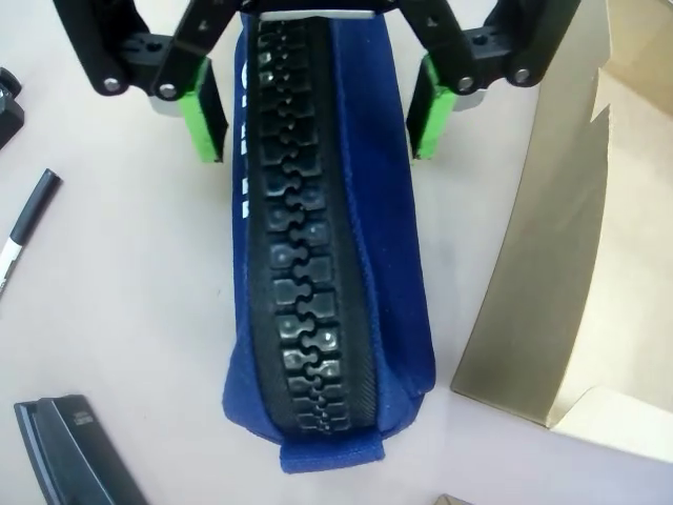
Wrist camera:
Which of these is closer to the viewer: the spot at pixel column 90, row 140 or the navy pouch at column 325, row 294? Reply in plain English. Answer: The navy pouch at column 325, row 294, by the look of it.
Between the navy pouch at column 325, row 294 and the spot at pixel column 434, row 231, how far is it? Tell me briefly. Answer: Close to 0.105 m.
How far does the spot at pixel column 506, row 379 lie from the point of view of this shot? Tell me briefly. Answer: Maybe 0.109 m.
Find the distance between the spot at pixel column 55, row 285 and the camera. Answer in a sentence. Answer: Its depth is about 0.175 m.
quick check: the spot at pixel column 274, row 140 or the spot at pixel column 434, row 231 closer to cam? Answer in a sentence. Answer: The spot at pixel column 274, row 140 is nearer the lens.
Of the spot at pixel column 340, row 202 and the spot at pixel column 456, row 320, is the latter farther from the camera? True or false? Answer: True
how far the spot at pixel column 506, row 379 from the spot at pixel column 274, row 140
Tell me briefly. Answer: About 0.100 m.
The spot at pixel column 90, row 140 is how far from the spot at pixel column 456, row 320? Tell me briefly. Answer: About 0.234 m apart.
